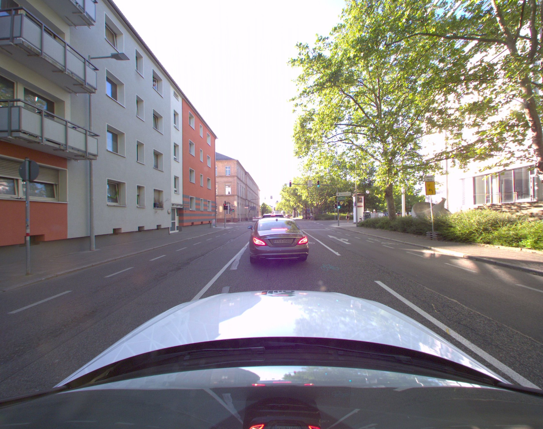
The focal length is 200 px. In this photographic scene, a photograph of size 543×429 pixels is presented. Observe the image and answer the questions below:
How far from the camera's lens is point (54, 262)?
6991 millimetres

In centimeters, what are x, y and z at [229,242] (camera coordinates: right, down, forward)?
(-267, 170, 1182)

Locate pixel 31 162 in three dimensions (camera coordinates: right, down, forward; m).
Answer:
(-8.46, -1.74, 7.05)

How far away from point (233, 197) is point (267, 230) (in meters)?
40.0

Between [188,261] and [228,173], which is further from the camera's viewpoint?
[228,173]

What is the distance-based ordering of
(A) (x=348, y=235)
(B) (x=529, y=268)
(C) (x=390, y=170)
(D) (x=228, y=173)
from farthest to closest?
(D) (x=228, y=173) > (C) (x=390, y=170) > (A) (x=348, y=235) > (B) (x=529, y=268)

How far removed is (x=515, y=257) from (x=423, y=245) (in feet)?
10.3

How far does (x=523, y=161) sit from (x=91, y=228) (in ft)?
61.1

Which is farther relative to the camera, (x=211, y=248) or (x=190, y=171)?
(x=190, y=171)

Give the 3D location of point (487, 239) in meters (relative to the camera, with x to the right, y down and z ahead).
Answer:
(8.92, 1.07, 8.55)

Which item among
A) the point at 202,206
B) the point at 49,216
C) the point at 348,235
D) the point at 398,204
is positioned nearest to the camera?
the point at 49,216

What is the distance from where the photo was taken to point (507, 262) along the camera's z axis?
607 centimetres

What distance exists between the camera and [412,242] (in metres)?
10.5

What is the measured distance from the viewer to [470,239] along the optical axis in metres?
9.28

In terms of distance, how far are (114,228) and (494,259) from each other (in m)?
16.1

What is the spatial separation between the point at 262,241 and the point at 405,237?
425 inches

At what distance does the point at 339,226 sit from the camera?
25.1 metres

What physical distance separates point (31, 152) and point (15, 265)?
3.79 meters

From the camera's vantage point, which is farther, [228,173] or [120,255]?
[228,173]

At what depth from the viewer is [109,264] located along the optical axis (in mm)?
7053

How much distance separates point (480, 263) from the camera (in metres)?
6.35

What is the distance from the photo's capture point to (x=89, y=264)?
268 inches

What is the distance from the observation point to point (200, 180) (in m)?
23.0
